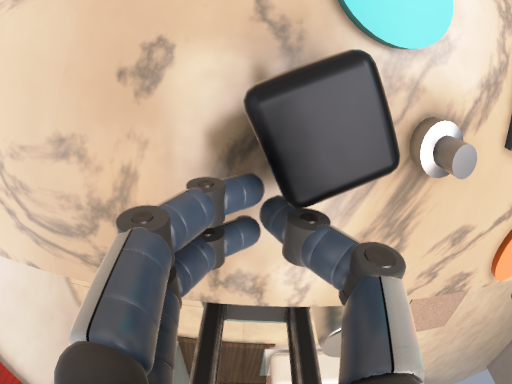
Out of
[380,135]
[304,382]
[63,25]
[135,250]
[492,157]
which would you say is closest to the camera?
[135,250]

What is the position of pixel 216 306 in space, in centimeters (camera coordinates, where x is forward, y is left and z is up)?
(97.2, 15.8, -45.8)

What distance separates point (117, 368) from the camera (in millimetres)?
33

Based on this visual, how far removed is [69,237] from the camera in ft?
0.563

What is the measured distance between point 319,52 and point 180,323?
1718 millimetres

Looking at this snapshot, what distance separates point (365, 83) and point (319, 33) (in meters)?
0.061

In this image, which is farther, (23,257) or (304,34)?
(23,257)

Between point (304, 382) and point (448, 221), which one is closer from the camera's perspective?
point (448, 221)

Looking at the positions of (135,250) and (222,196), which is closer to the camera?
(135,250)

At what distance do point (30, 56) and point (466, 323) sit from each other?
9.422 feet

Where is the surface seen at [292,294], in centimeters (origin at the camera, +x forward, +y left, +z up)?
(18.9, -2.8, -7.9)

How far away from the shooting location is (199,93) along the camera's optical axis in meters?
0.129

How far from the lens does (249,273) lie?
0.590 ft

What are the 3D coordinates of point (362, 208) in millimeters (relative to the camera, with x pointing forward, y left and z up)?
(157, -68, -11)

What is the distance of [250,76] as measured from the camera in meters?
0.126

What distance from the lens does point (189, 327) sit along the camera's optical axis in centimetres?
149.6

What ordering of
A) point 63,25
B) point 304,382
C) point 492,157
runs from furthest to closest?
point 304,382, point 492,157, point 63,25

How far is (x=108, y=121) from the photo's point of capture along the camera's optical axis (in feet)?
0.442

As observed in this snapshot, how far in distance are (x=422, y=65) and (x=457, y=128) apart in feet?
0.140

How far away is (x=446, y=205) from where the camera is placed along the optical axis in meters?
0.156

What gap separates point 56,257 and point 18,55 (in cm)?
17.0

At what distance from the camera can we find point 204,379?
26.50 inches

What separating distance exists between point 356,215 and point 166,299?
0.127 metres
